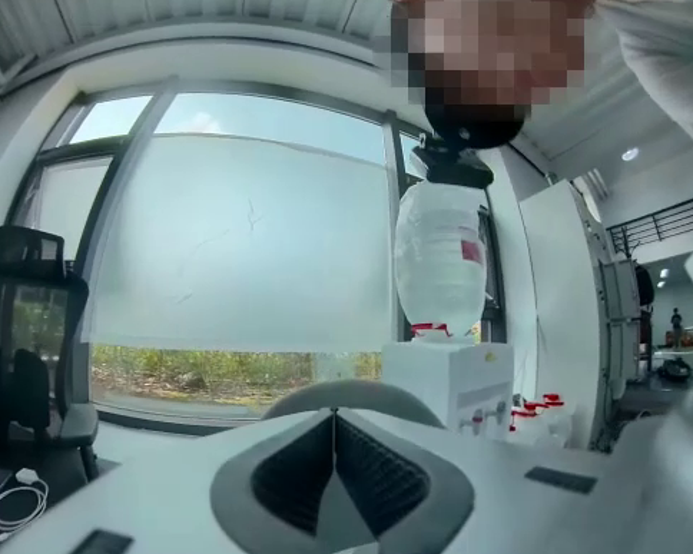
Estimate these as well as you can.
(1) In this picture, how far from the camera is point (362,397)?
Solution: 28.5 centimetres
(2) What depth would a depth sensor at the camera report for point (371,156)?
Solution: 140.7 centimetres
(3) What's the depth of point (208,327) in this frame?
Solution: 84.6 centimetres
(4) Point (186,325) and point (498,199): which one is nearer to the camera?
Solution: point (186,325)
(5) Is point (135,324) nearer than 40 centimetres to the camera or not?
Solution: no
(6) Please tell me the depth of point (410,255) as seen from the camera.
Solution: 60.8 centimetres
